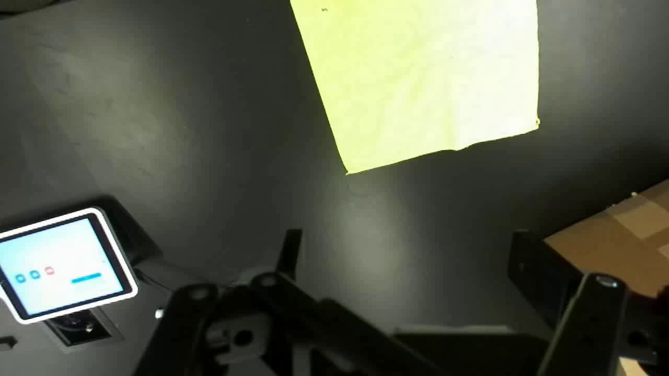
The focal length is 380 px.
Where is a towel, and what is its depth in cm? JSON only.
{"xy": [429, 78], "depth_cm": 64.0}
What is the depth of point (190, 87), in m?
0.633
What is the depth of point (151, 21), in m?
0.581
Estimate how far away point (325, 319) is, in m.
0.091
